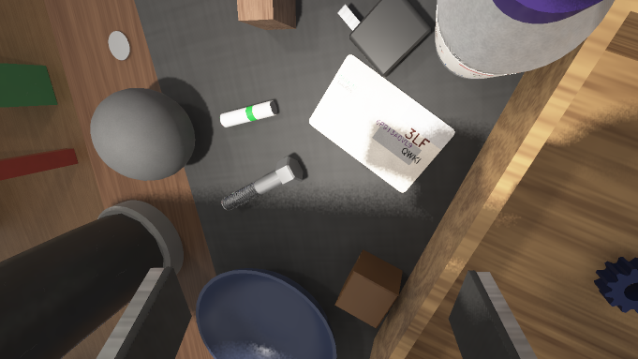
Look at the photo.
**how far forward along the approach axis is the bolt relative to the finger tips
In inches, please. Just the number.**
5.3

**Looking at this photo, what's the depth of the block at (370, 289) in inches? Just the number.**
8.7

**L/R offset to the bottle from the tips in inches? Just the number. Use signs: + is right.**
1.7

**In this wrist-cam shot, is the card on the left or the right side of the fingers?**
right

**if the hand moves 4 inches straight ahead, does it still fall short of the battery**
yes

